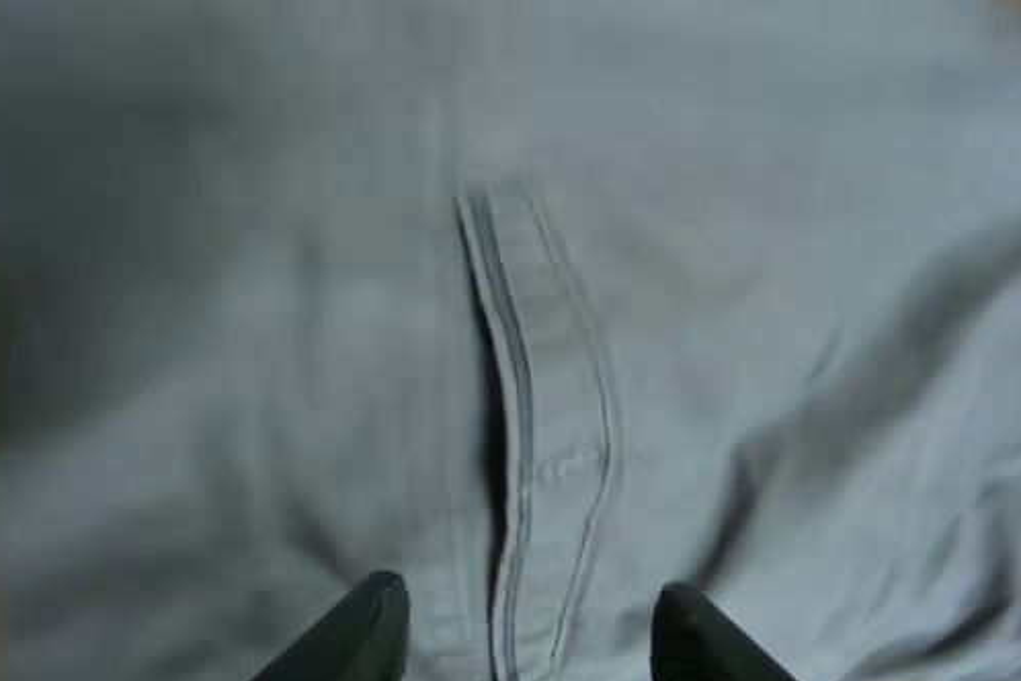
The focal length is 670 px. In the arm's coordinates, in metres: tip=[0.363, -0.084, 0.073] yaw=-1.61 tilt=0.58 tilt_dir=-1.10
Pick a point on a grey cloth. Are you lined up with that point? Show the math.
Grey cloth: at (790, 224)
Going straight down, the gripper lands at: (360, 447)
Offset right in the image: about 0.153 m
Offset up in the image: about 0.059 m
Image right, in the arm's axes = (cos(yaw), sin(yaw)) = (cos(-1.61), sin(-1.61)) = (-0.039, -0.999)
Image up, in the arm's axes = (-sin(yaw), cos(yaw)) = (0.999, -0.039)
Move = offset right * image right + offset up * image up = 0.153 * (-0.039, -0.999) + 0.059 * (0.999, -0.039) = (0.053, -0.155) m
New position = tip + move = (0.363, -0.084) + (0.053, -0.155) = (0.416, -0.239) m
Length of the move = sqrt(0.053^2 + (-0.155)^2) = 0.164 m
Lined up (within 0.02 m)? 0.164 >= 0.02, so no
